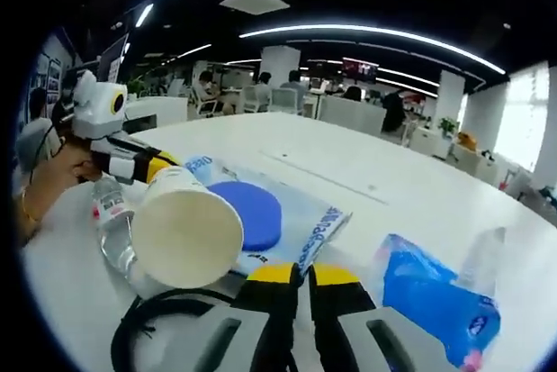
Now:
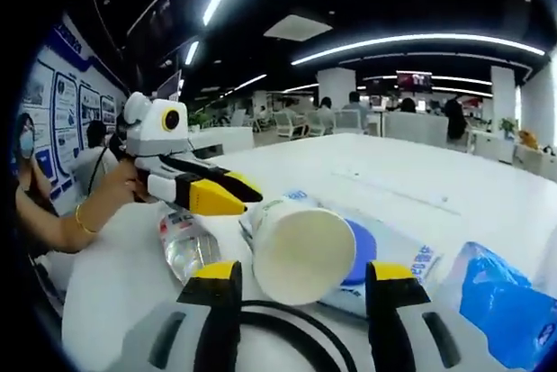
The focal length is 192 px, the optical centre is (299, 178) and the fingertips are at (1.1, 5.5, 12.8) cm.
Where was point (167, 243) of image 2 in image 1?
[100, 230]
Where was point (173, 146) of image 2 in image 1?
[115, 127]
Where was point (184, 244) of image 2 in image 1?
[116, 231]
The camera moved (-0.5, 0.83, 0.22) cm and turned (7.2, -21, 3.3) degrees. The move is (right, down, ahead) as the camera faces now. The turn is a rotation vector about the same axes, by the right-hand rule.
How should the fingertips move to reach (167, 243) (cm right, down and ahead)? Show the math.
Match in image 1: (100, 230)
Lens distortion: too large to triangulate
Depth by eye ≈ 13.3 cm
Right of the camera ≈ -11.7 cm
Down from the camera ≈ 5.8 cm
From the fingertips = (right, down, depth) − fingertips = (-11.7, 5.8, 13.3) − (1.1, 5.5, 12.8) = (-12.8, 0.3, 0.5) cm
Would closing now pinch that exact spot? no
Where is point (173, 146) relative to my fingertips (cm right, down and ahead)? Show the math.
Match in image 1: (115, 127)
Lens distortion: too large to triangulate
Depth by eye ≈ 18.6 cm
Right of the camera ≈ -14.8 cm
Down from the camera ≈ -3.8 cm
From the fingertips = (right, down, depth) − fingertips = (-14.8, -3.8, 18.6) − (1.1, 5.5, 12.8) = (-15.9, -9.3, 5.8) cm
Would closing now pinch that exact spot? no
